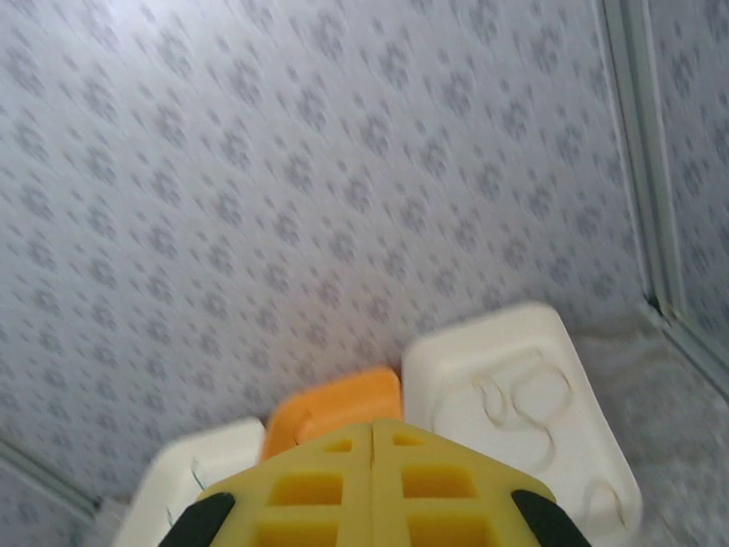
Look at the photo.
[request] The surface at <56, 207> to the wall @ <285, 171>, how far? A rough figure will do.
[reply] 330 mm
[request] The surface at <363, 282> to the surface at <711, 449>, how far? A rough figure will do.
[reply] 484 mm
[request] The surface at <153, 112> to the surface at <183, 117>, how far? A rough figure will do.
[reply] 38 mm
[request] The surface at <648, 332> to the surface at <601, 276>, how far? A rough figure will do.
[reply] 108 mm
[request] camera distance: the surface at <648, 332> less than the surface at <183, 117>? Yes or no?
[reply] no
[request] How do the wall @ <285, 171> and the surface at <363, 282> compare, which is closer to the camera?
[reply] the wall @ <285, 171>
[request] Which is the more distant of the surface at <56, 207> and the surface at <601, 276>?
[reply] the surface at <601, 276>
